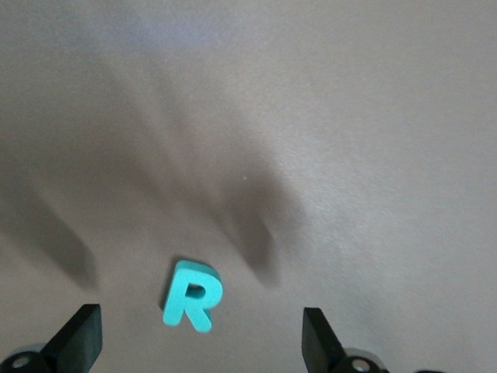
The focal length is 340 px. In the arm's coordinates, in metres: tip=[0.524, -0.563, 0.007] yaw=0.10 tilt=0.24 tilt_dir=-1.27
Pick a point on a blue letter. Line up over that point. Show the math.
Blue letter: pixel (197, 290)
Going straight down, the gripper lands at: (203, 315)
Gap right in the image: about -0.003 m
Gap up in the image: about 0.011 m
Image right, in the arm's axes = (cos(yaw), sin(yaw)) = (cos(0.10), sin(0.10)) = (0.995, 0.100)
Image up, in the arm's axes = (-sin(yaw), cos(yaw)) = (-0.100, 0.995)
Move = gap right * image right + gap up * image up = -0.003 * (0.995, 0.100) + 0.011 * (-0.100, 0.995) = (-0.004, 0.011) m
New position = tip + move = (0.524, -0.563) + (-0.004, 0.011) = (0.520, -0.552) m
Length of the move = sqrt((-0.004)^2 + 0.011^2) = 0.012 m
Already lined up (within 0.02 m)? 0.012 < 0.02, so yes
